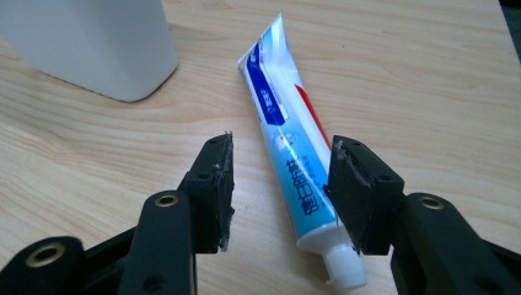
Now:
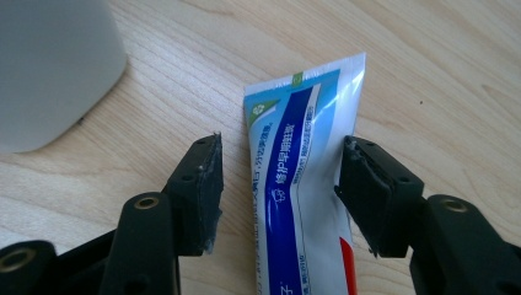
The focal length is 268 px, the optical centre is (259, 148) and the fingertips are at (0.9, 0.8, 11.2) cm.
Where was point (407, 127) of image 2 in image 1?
[338, 57]
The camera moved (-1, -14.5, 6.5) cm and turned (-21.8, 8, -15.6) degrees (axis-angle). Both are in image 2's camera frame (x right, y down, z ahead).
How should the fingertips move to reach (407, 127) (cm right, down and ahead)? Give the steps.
Same point in image 1: (338, 57)
Lens distortion: small
Without the rotation = (338, 57) rotated by (21.8, -8, 15.6) degrees = (352, -45)
Shift in y = -45 − 127 = -172 px
Pixels from centre = -45 − 148 = -193 px
Depth = (focal length × move down − pixels from centre × move ahead) ÷ shift = (268 × (-14.5) − (-193) × 6.5) ÷ (-172) = (-3886 − (-1254.5)) ÷ (-172) = -2631.5 ÷ (-172) = 15.3 cm
Right of the camera = (x − centre x) × depth ÷ focal length = (407 − 259) × 15.3 ÷ 268 = 8.4 cm
Down from the camera = (y − centre y) × depth ÷ focal length = (127 − 148) × 15.3 ÷ 268 = -1.2 cm
Offset = (right, down, depth) − fingertips = (8.4, -1.2, 15.3) − (0.9, 0.8, 11.2) = (7.5, -2.0, 4.1) cm
Between the fingers? no
